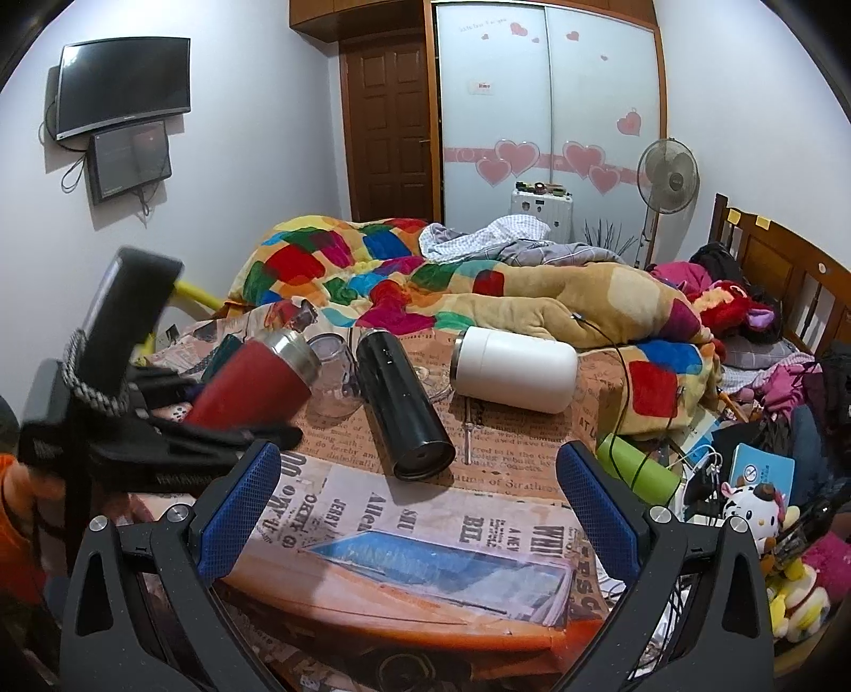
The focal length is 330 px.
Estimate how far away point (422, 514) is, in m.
0.281
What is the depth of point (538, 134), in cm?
160.3
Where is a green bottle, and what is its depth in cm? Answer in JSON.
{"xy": [639, 469], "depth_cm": 39.7}
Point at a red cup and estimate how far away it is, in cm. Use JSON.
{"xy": [256, 384], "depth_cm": 18.1}
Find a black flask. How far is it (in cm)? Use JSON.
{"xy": [405, 405], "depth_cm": 31.7}
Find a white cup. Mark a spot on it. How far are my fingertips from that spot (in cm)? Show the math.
Where the fingertips would meet: pixel (417, 442), depth ≈ 12.9 cm
White cup: pixel (514, 370), depth ≈ 33.3 cm
Forward = object depth − fingertip depth = 33.3 − 12.9 = 20.4 cm
Right of the fingertips ≈ 10.2 cm
Down from the fingertips ≈ -1.7 cm
Total distance = √(forward² + right² + down²) = √(20.4² + 10.2² + (-1.7)²) = 22.9 cm
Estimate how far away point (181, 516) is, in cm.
6.5
